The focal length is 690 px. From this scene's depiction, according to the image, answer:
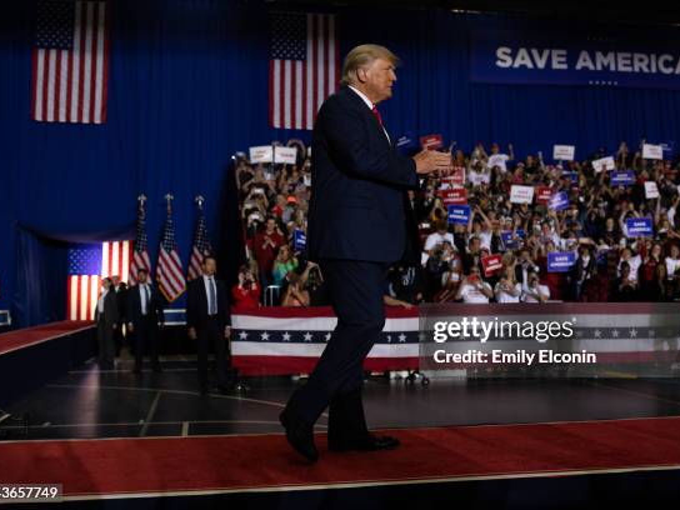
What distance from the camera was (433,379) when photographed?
28.3 ft

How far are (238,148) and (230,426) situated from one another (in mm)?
10169

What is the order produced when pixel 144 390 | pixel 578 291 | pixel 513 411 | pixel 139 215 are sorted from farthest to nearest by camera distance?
pixel 139 215, pixel 578 291, pixel 144 390, pixel 513 411

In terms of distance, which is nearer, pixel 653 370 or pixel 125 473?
pixel 125 473

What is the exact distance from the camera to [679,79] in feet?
55.3

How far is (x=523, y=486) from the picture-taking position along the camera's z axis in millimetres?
2286

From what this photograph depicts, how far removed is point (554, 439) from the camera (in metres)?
3.10

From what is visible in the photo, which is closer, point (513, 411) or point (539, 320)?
point (513, 411)

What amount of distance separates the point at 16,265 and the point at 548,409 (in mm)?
11337

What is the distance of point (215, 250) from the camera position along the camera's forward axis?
14.5 meters

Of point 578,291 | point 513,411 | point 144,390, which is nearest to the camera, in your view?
point 513,411

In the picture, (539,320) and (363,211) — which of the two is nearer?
(363,211)

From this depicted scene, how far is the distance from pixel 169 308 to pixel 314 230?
11333 mm

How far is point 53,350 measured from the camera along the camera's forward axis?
811 cm

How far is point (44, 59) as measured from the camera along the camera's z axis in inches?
560

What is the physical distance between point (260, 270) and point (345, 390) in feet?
27.0

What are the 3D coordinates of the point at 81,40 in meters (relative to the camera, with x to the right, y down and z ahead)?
(-5.32, -4.42, 14.36)

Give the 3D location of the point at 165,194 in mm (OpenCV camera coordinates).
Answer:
(-3603, -1254, 14382)

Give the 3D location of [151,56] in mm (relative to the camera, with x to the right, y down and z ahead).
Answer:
(-3962, -4174, 14660)

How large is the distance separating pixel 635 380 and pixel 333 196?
21.8ft

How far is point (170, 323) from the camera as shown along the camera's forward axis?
1369cm

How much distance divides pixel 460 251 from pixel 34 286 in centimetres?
854

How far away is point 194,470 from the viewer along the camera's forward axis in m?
2.53
